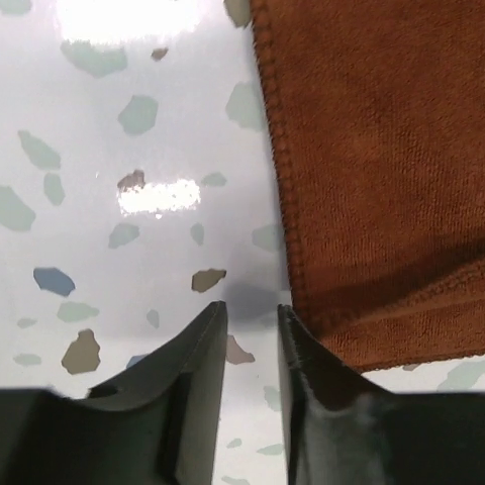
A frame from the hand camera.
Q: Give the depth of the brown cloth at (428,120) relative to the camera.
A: Approx. 12.3 cm
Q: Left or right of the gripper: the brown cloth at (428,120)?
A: Right
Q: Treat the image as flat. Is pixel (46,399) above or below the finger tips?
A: Below
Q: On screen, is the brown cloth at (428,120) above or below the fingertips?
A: Above
